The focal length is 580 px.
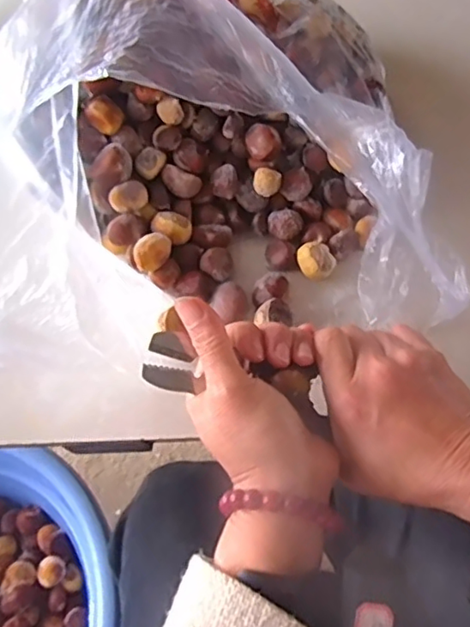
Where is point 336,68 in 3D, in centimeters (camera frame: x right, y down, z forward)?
(7.9, -19.0, 42.3)

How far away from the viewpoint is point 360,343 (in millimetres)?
344

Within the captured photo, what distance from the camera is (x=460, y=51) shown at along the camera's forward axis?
56.3 cm

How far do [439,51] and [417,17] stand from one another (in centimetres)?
6.5

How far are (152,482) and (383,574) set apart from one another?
0.677ft

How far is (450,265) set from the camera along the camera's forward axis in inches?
15.97

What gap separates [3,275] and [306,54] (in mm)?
273

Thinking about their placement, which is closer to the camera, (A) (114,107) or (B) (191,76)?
(B) (191,76)

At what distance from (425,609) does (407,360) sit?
0.27 meters

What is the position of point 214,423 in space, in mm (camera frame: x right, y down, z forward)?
(-9, 56, 317)

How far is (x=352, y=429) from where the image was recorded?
0.32m

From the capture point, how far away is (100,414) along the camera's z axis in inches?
16.24

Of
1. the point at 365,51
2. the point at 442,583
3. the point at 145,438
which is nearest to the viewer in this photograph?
the point at 145,438

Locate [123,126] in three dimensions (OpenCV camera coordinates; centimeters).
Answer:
(-8.5, -14.3, 43.5)

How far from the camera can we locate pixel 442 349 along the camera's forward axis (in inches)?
16.69

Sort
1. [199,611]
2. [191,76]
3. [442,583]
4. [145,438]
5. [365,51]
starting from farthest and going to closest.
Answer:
1. [442,583]
2. [365,51]
3. [145,438]
4. [191,76]
5. [199,611]

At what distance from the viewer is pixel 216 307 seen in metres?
0.43

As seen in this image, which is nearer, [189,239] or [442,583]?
[189,239]

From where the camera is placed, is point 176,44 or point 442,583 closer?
point 176,44

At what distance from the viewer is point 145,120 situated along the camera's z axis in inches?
17.32

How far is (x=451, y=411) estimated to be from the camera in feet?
1.05

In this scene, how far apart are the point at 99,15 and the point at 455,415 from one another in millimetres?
313

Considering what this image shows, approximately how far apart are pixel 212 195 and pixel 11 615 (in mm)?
441
